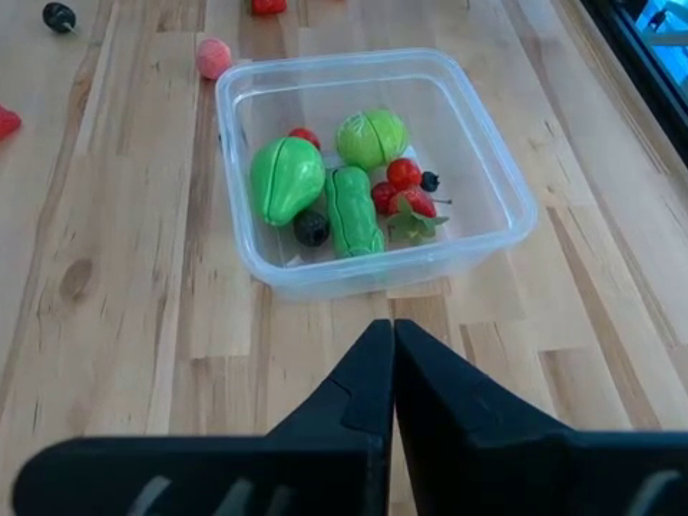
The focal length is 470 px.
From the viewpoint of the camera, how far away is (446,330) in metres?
0.299

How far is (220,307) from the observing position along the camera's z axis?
29.6 centimetres

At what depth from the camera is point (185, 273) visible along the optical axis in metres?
0.307

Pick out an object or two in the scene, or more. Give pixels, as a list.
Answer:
- clear tupperware (386, 273)

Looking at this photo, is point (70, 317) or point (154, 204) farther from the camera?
point (154, 204)

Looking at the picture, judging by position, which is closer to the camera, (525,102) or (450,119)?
(450,119)

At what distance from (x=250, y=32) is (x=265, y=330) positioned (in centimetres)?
30.6

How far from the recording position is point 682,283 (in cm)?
33.2

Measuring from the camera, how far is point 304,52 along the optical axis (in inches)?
17.16

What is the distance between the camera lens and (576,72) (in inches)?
17.80

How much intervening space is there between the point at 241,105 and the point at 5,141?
0.187 metres

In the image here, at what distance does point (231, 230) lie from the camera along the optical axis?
12.86 inches

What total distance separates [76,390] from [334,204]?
0.190 meters

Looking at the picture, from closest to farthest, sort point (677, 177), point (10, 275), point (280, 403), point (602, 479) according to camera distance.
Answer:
1. point (602, 479)
2. point (280, 403)
3. point (10, 275)
4. point (677, 177)

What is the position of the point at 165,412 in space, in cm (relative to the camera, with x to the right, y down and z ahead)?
(-10.0, 8.7, 26.1)

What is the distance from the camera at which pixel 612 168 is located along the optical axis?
38.6 cm

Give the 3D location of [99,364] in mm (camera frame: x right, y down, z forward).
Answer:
(-143, 62, 272)

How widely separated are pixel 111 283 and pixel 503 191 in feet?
0.836
